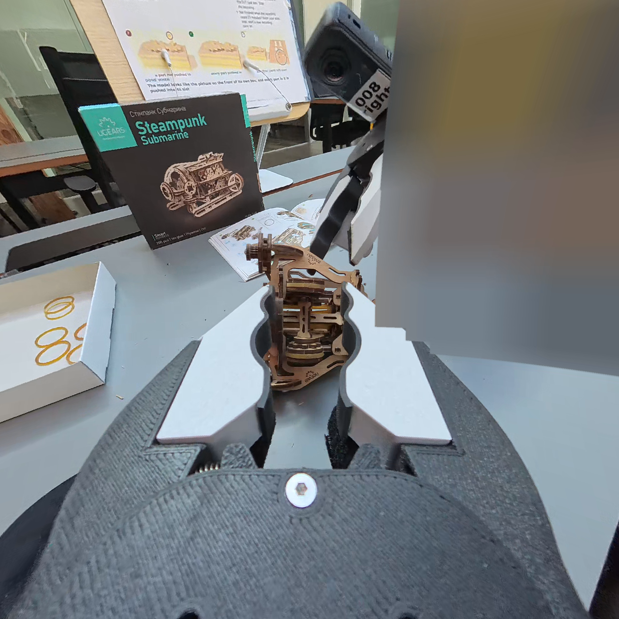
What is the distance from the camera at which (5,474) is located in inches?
6.86

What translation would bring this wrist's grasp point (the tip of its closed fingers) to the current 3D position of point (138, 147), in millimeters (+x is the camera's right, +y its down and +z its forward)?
(-211, -187, 169)

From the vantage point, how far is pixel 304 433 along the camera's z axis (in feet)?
0.607

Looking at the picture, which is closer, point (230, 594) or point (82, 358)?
point (230, 594)

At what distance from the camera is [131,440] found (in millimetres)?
63

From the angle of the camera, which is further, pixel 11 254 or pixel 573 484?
pixel 11 254

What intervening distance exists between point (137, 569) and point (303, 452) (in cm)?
14.7

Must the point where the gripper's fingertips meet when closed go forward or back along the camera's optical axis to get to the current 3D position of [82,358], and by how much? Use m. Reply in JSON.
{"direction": "forward", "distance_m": 0.050}

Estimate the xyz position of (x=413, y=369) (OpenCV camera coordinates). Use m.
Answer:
(0.032, 0.019, 0.081)

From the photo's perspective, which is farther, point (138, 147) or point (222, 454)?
point (138, 147)

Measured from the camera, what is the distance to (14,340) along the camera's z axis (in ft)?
0.878

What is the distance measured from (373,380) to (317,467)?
0.403ft

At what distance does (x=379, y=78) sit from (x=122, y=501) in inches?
11.24

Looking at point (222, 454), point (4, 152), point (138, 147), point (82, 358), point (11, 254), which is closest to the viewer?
point (222, 454)

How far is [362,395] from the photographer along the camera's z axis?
0.073 m

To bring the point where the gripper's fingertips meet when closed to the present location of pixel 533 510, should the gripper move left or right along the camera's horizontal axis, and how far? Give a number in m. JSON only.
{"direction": "right", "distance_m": 0.044}

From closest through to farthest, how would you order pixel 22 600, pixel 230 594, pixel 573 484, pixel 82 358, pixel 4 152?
pixel 230 594, pixel 22 600, pixel 573 484, pixel 82 358, pixel 4 152

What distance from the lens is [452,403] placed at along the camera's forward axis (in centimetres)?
7.1

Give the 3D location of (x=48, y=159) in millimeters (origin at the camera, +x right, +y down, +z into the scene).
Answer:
(-1182, -682, 1178)

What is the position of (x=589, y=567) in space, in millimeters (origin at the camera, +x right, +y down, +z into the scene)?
(139, 128, 129)

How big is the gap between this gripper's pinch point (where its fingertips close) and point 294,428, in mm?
107

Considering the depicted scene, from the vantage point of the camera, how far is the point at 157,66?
1.250 feet

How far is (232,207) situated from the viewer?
1.418 ft

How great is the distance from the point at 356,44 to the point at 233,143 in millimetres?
250

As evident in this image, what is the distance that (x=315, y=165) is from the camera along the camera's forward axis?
2.282 feet

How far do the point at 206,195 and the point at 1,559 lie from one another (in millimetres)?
403

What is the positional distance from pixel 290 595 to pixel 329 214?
21.5 cm
